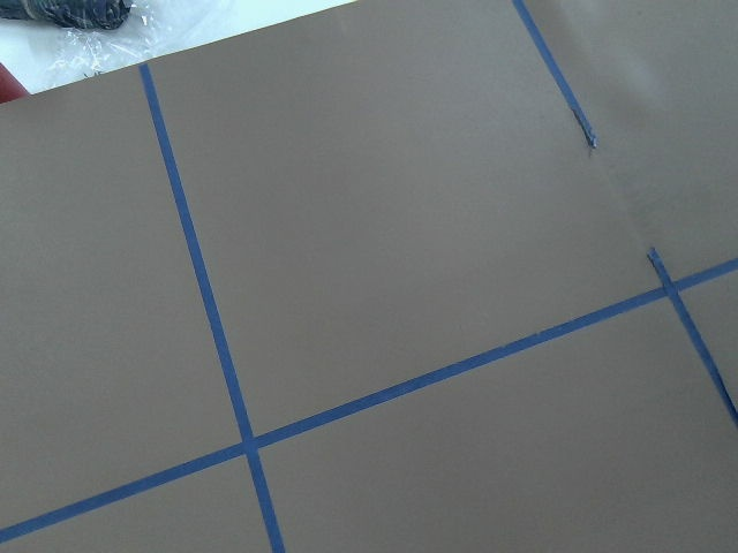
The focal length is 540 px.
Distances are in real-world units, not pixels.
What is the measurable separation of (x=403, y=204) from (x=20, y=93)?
46.0 cm

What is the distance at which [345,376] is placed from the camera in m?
0.469

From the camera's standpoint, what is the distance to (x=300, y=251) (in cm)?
50.0

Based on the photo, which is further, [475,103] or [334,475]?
[475,103]

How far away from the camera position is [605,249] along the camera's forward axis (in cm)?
50.6

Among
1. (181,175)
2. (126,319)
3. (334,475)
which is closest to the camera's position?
(334,475)

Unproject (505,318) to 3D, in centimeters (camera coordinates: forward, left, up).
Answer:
(48.5, -12.3, -3.5)

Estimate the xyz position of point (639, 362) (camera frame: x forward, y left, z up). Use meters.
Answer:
(0.476, -0.240, -0.074)

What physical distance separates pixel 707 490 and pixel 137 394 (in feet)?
1.604

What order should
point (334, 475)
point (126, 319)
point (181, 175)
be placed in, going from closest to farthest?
point (334, 475) → point (126, 319) → point (181, 175)

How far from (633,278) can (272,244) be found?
337 mm

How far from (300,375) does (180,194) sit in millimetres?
210

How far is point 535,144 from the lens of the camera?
53.6 cm

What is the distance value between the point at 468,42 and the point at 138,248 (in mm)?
396

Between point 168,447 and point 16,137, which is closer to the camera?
point 168,447

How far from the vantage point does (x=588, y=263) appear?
0.502 m

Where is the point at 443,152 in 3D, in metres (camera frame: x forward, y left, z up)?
(0.532, -0.073, 0.126)

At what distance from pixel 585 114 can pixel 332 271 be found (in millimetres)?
305

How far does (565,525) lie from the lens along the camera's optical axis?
0.438m

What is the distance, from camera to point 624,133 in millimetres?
541

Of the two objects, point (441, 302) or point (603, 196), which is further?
point (603, 196)

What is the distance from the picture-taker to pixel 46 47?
661mm

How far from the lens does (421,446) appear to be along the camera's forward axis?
453mm
